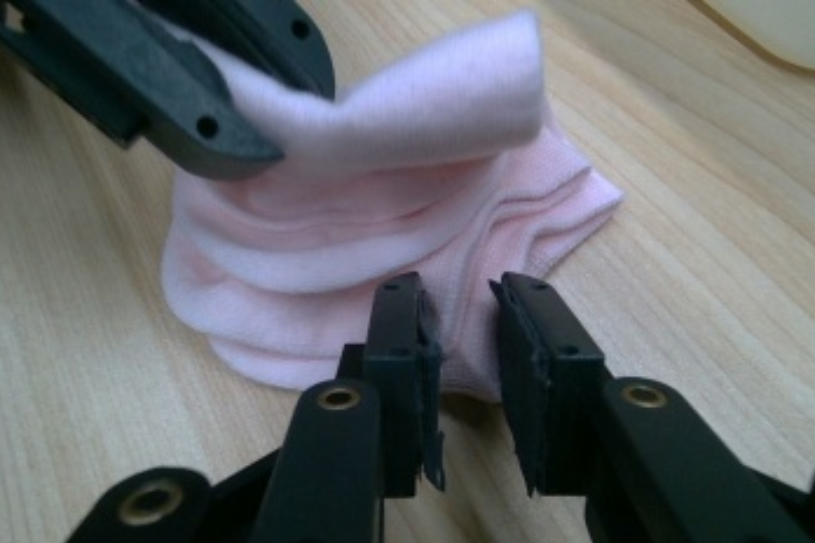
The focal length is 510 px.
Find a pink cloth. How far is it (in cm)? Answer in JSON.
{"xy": [389, 251], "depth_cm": 9.2}
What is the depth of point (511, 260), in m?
0.102
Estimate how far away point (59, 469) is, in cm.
10.3
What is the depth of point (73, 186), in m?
0.134
